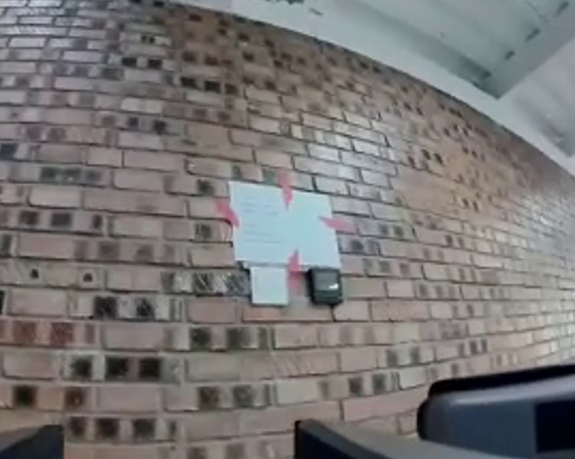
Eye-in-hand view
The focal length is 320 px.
From where the camera is, is the spot at 11,359 the more distant one compared to the spot at 140,182?
No
How far does the spot at 48,71 lie from the point of view of this shot in centimetres?
The distance between the lens and the spot at 48,71 is 67.9 centimeters.
How far away from the viewer does the spot at 417,238 sit in centimetres?
The distance between the lens and the spot at 417,238 is 106.8 centimeters.
Check: the spot at 351,246 nearer than 40 centimeters to camera?
No
What depth would a depth sensor at the camera report for the spot at 191,122 in centimetres?
The spot at 191,122 is at a depth of 82.1 centimeters.
If I'm looking through this camera, how far away is the spot at 355,3 in centimetres?
Looking through the camera, the spot at 355,3 is about 159.3 centimeters away.
